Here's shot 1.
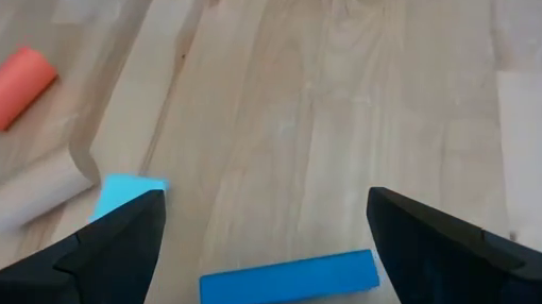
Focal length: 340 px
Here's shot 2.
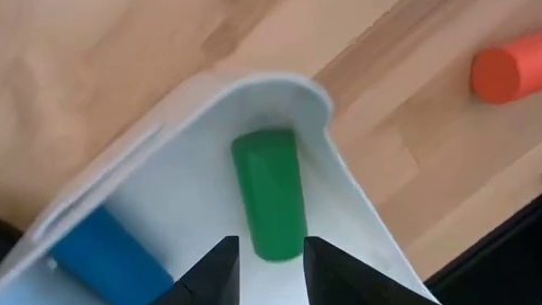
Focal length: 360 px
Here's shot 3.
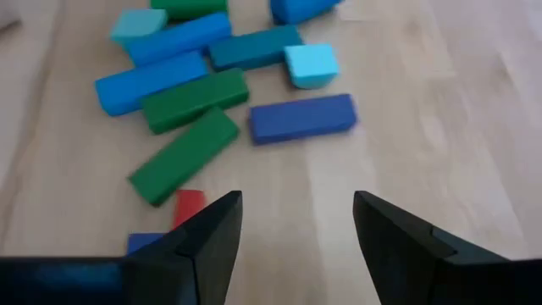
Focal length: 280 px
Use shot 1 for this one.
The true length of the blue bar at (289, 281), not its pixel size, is 0.076 m.
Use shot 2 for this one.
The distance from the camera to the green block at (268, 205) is 0.169 m.
